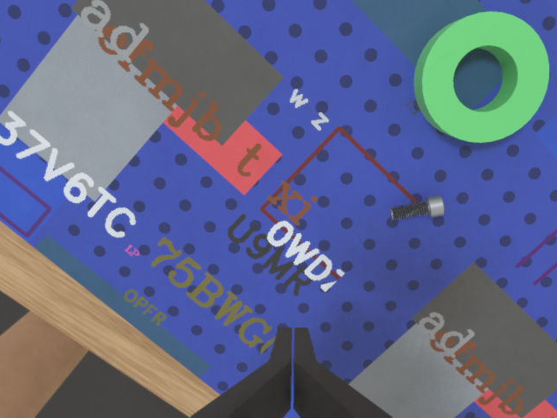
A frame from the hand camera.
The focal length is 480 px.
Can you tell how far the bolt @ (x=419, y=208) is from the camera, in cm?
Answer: 26.2
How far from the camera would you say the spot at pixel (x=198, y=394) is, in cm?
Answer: 31.0
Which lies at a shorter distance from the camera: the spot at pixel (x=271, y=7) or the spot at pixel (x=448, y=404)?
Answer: spot at pixel (x=271, y=7)
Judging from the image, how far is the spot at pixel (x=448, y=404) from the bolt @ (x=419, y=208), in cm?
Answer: 13.5
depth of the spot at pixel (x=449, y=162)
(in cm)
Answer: 26.4
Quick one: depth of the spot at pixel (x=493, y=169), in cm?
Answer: 26.3
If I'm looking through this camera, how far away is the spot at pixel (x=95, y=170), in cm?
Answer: 27.6
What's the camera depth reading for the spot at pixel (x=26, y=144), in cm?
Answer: 27.4
